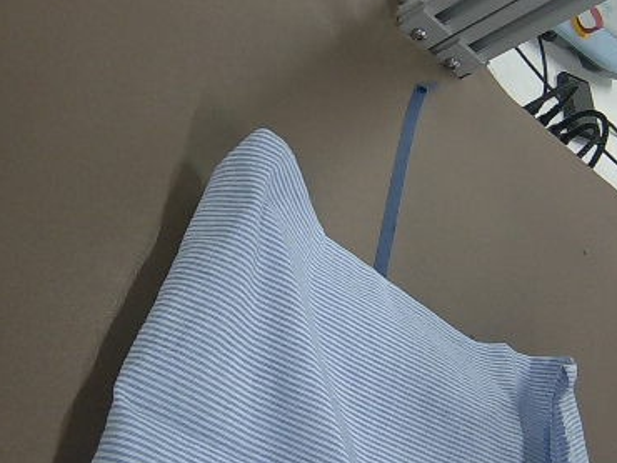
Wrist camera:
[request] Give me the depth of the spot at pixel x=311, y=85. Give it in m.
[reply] It's about 0.425 metres away.
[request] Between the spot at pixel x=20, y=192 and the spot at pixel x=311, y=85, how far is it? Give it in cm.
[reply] About 18.2 centimetres apart.
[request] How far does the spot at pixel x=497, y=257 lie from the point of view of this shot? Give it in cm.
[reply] It's 49.5 centimetres away.
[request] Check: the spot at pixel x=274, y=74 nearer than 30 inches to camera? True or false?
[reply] true
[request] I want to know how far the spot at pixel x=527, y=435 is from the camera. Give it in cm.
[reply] Somewhere near 44.8 centimetres.
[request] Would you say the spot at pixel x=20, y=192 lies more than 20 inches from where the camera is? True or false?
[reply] false
